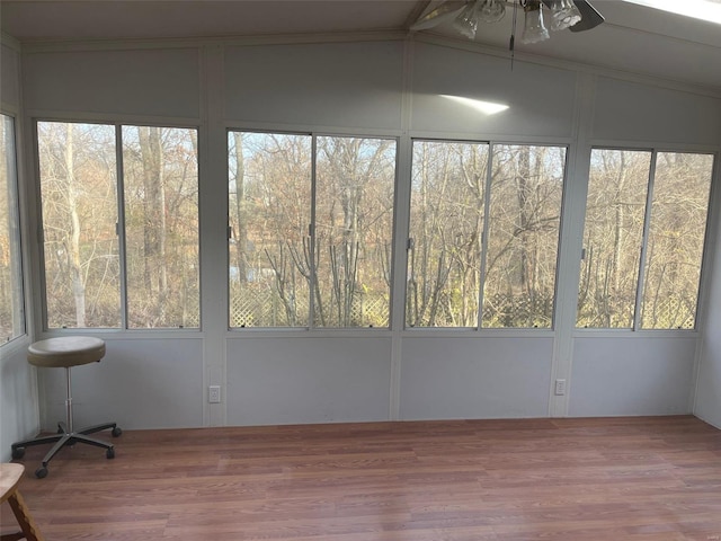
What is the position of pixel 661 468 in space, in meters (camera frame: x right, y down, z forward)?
(1.93, 1.26, 2.84)

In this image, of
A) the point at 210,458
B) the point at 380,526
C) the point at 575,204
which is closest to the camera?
the point at 380,526

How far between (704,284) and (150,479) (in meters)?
4.26

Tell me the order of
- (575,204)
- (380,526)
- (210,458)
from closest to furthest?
(380,526) → (210,458) → (575,204)

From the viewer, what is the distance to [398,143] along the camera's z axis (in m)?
3.18

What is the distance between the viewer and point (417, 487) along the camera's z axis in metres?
2.58

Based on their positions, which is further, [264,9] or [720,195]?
[720,195]

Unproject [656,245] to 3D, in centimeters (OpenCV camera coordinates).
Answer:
(234, -20, 351)

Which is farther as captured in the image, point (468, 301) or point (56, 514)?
point (468, 301)

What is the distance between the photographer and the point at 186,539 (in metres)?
2.12

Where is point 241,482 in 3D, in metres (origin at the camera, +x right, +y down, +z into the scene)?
(-0.69, 1.23, 2.58)

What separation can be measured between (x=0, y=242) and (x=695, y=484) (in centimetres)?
444

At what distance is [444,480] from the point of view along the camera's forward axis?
2.65 metres

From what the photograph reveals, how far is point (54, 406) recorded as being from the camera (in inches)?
122

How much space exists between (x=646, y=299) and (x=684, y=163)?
1.09 meters

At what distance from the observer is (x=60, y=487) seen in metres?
2.49

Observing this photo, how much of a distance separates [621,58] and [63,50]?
3677 millimetres

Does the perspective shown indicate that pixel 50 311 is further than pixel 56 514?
Yes

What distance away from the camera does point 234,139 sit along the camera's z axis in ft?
10.0

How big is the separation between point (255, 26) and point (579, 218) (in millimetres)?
2650

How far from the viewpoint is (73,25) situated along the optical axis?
2.61 metres

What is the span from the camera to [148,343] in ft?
10.3

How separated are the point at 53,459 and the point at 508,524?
107 inches
